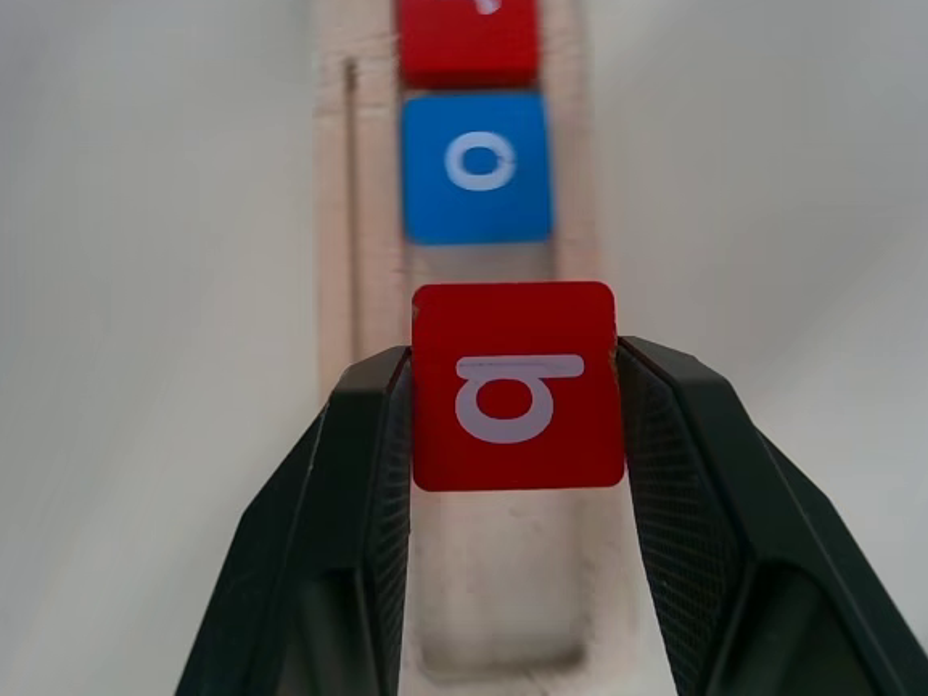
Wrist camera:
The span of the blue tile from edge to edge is 0.028 m.
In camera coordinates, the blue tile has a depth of 0.120 m.
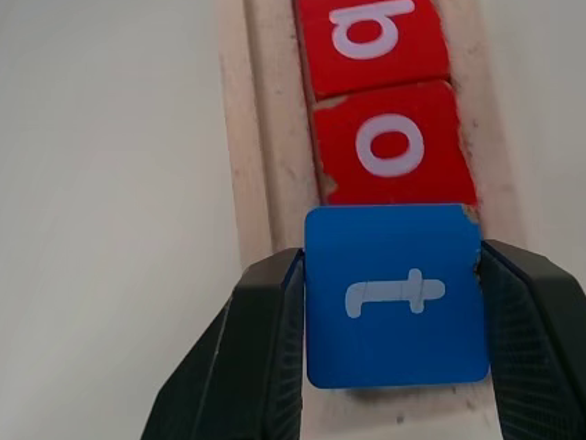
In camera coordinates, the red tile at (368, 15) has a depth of 0.115 m.
